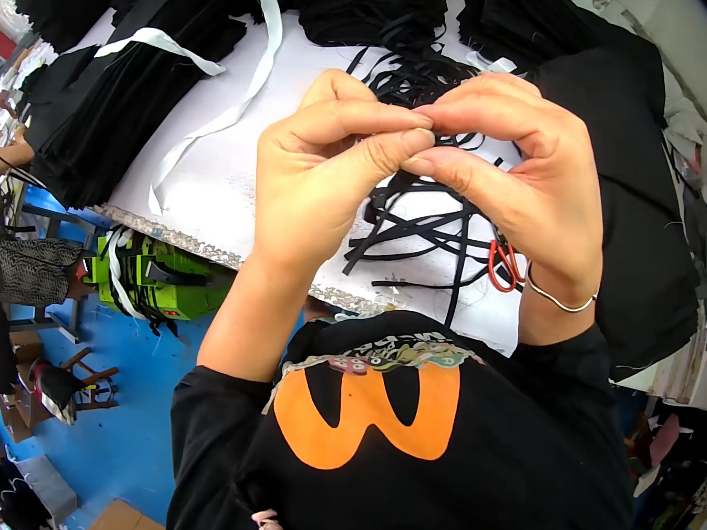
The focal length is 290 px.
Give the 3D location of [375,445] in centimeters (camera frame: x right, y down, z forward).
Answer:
(1.5, 11.9, 16.6)

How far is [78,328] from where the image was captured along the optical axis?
4.521 ft

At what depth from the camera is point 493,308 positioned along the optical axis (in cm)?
51.4

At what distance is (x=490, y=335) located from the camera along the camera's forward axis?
514 mm

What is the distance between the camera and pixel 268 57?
54.9cm

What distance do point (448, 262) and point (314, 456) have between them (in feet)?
1.41

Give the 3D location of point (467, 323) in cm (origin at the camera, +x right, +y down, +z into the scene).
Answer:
(21.3, 10.9, 51.2)

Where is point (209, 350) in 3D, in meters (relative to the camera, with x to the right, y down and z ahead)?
(-0.141, 0.084, 0.254)

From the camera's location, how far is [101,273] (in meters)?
0.76

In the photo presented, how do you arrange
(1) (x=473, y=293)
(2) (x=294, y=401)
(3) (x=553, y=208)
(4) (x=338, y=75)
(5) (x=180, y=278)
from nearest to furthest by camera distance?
(3) (x=553, y=208) < (4) (x=338, y=75) < (2) (x=294, y=401) < (1) (x=473, y=293) < (5) (x=180, y=278)

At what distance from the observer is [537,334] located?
240mm

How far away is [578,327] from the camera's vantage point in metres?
0.21

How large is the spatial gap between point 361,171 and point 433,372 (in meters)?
0.17

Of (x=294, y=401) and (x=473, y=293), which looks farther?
(x=473, y=293)

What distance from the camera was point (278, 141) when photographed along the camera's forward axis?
136 mm

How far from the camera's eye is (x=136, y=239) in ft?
2.63

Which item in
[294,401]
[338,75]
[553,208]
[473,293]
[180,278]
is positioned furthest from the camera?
[180,278]

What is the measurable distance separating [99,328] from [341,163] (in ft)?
7.05

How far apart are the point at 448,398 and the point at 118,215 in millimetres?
752

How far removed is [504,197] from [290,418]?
0.20 meters

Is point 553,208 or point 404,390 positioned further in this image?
point 404,390

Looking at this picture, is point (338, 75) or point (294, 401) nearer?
point (338, 75)

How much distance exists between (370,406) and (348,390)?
21 mm
